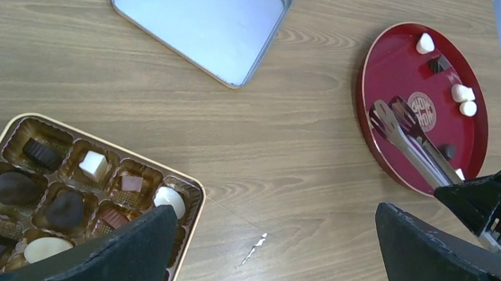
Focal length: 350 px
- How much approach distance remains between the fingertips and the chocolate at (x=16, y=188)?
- 10.4 cm
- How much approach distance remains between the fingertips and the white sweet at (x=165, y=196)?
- 13.2 cm
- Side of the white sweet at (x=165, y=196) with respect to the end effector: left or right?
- left
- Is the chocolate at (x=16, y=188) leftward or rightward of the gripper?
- left
